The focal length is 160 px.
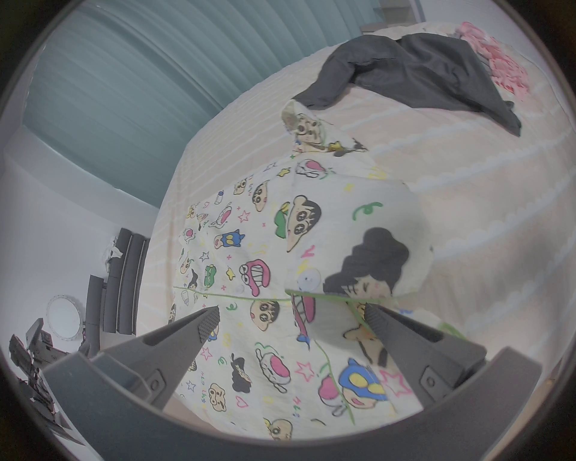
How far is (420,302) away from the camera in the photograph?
0.106 m

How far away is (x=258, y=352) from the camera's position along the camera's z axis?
16.2 cm

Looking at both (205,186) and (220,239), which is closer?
(220,239)

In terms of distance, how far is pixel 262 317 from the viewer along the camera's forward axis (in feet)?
0.573

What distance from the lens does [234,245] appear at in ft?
0.800

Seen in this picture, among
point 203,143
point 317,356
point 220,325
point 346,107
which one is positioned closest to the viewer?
point 317,356

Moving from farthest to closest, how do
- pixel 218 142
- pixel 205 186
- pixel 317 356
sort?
1. pixel 218 142
2. pixel 205 186
3. pixel 317 356

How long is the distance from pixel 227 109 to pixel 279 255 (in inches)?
40.38

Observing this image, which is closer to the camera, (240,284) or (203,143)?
(240,284)

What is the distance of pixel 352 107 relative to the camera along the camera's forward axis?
241 millimetres

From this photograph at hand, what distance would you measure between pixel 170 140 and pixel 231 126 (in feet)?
3.714

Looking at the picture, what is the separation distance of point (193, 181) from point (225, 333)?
0.524m

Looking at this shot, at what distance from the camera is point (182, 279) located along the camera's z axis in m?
0.301

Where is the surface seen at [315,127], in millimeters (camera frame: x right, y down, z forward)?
(37, -135, 179)

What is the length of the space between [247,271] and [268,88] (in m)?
0.798

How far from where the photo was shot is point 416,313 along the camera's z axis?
0.104m

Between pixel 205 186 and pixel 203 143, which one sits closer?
pixel 205 186

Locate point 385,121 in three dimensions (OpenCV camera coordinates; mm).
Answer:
(157, -176, 192)

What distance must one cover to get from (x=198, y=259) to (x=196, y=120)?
140.9cm

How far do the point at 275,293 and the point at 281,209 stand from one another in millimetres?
112

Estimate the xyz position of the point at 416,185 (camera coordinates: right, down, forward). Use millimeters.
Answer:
(149, -53, 143)

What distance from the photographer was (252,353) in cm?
16.4

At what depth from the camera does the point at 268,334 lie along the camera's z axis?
16.5 cm
